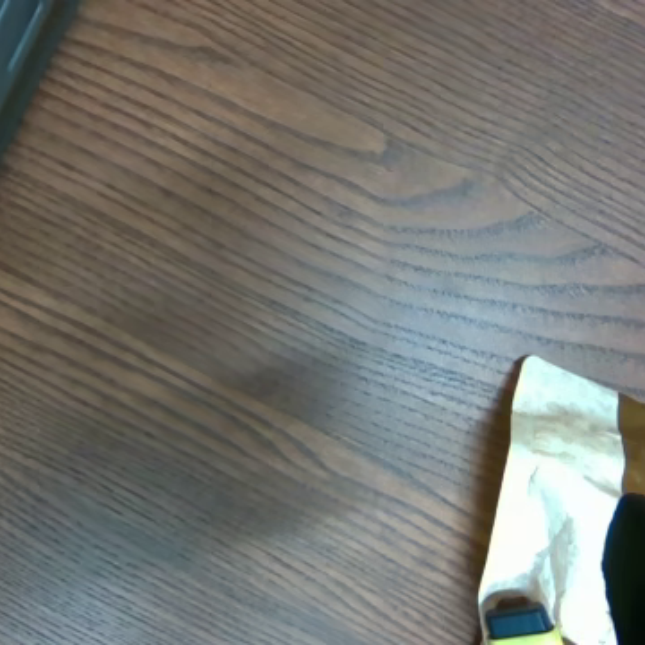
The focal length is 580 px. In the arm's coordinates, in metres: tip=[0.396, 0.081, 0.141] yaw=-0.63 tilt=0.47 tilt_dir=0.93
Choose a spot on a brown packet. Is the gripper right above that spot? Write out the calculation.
Brown packet: pixel (601, 447)
Spot straight below the gripper: (264, 411)
Offset right in the picture ≈ 0.129 m
Offset up in the picture ≈ -0.010 m
Picture right, in the arm's axes = (cos(yaw), sin(yaw)) = (cos(-0.63), sin(-0.63)) = (0.808, -0.589)
Picture up, in the arm's axes = (-sin(yaw), cos(yaw)) = (0.589, 0.808)
Move = offset right · picture right + offset up · picture up = 0.129 · (0.808, -0.589) + (-0.010) · (0.589, 0.808) = (0.098, -0.084) m
Target = tip + move = (0.396, 0.081) + (0.098, -0.084) = (0.494, -0.003) m
Distance to move = √(0.098² + (-0.084)²) = 0.129 m
Lined up (within 0.02 m)? 0.129 ≥ 0.02, so no
